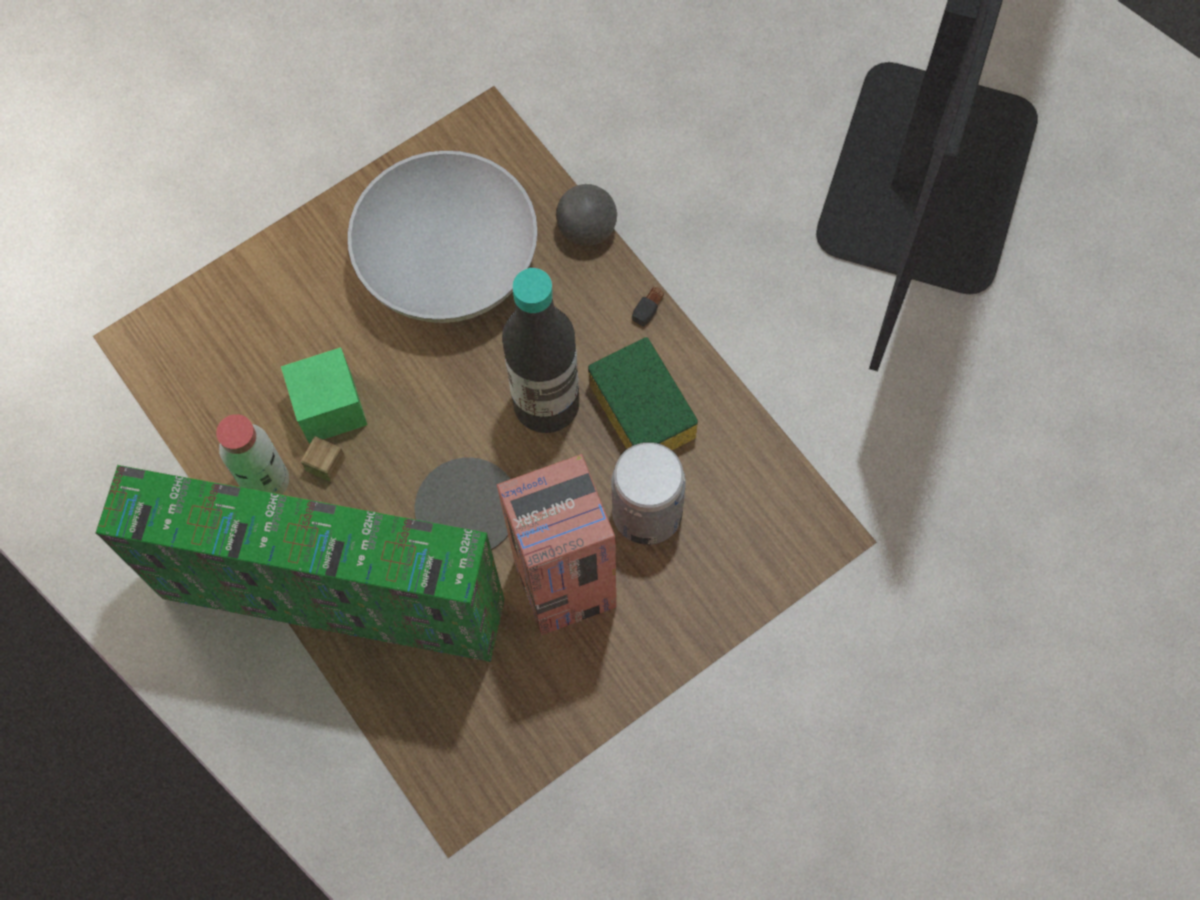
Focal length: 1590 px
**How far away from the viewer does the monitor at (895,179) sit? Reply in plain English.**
Looks like 1.47 m.

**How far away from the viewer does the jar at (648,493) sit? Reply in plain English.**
Looks like 1.29 m.

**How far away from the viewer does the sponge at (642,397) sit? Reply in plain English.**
Looks like 1.38 m.

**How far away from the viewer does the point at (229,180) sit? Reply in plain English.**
Looks like 1.51 m.

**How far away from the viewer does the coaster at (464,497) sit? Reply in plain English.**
Looks like 1.39 m.

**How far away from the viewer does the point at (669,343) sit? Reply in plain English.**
Looks like 1.44 m.

